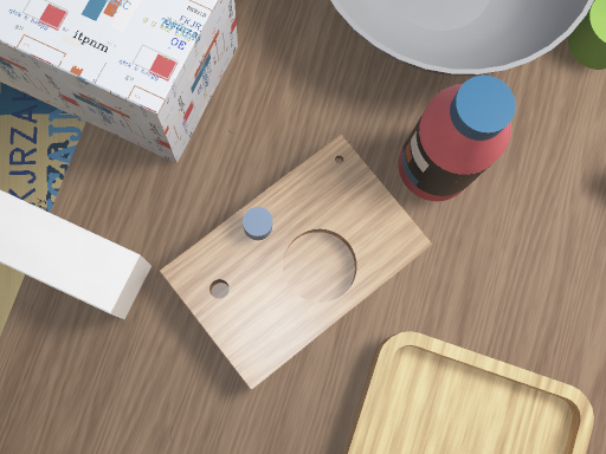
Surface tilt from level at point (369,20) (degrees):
43°
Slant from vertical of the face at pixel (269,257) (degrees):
90°
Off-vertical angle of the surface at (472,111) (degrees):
90°
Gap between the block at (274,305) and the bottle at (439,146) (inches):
0.7 inches
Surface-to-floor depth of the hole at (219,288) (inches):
0.7 inches
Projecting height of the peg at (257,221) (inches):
0.6 inches
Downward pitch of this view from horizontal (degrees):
79°
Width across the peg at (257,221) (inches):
0.7 inches
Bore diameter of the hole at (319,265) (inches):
1.7 inches
